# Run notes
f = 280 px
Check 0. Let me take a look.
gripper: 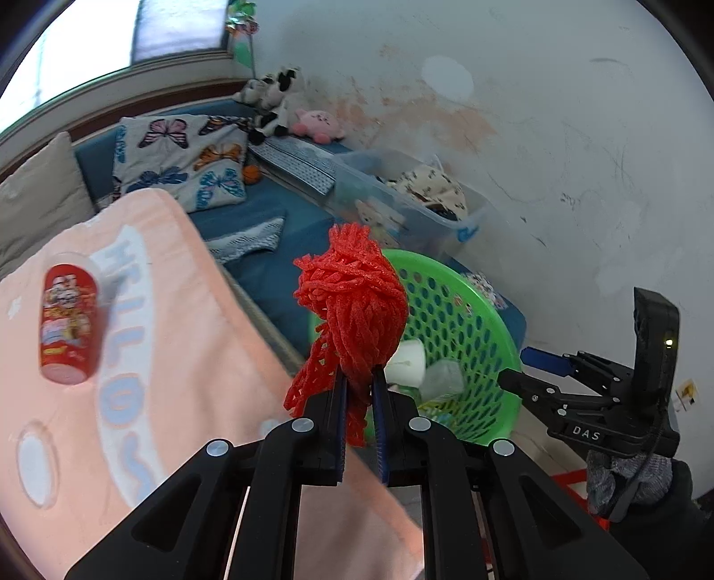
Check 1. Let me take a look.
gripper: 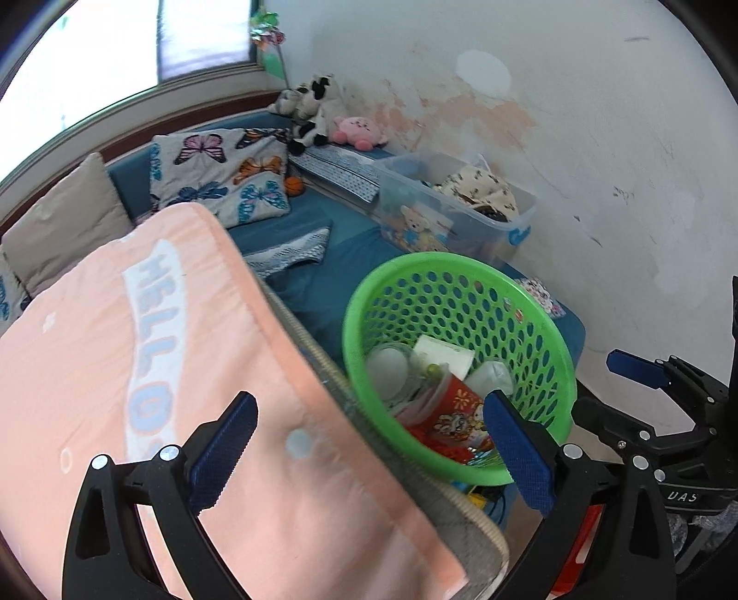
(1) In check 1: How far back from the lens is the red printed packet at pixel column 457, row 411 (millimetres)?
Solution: 303
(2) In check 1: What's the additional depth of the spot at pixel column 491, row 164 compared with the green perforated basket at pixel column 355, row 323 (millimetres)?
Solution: 498
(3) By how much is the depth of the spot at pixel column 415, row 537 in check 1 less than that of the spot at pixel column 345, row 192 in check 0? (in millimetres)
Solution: 628
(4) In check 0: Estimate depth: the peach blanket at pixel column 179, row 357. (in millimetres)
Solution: 211
